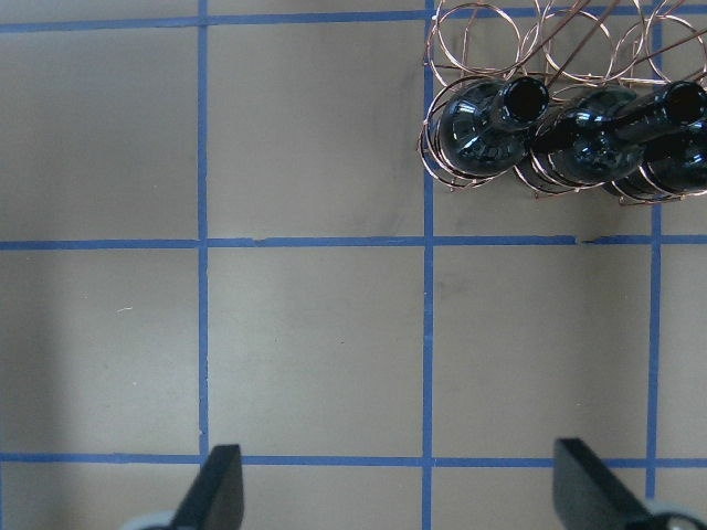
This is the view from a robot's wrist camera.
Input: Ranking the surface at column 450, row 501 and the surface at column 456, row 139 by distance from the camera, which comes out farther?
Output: surface at column 450, row 501
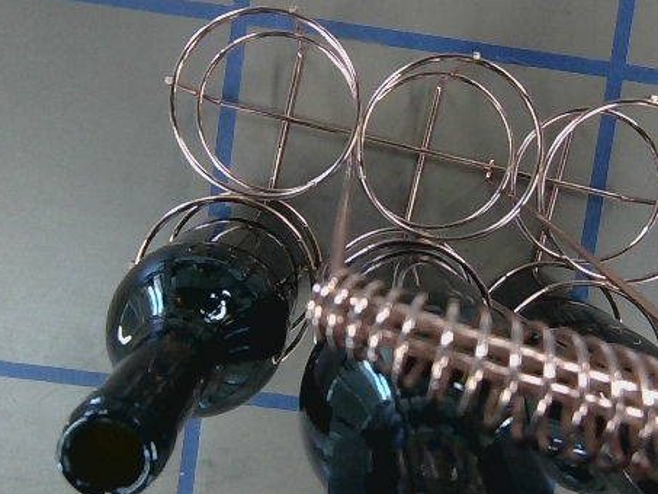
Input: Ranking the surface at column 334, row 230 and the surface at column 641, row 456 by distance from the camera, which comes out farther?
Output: surface at column 334, row 230
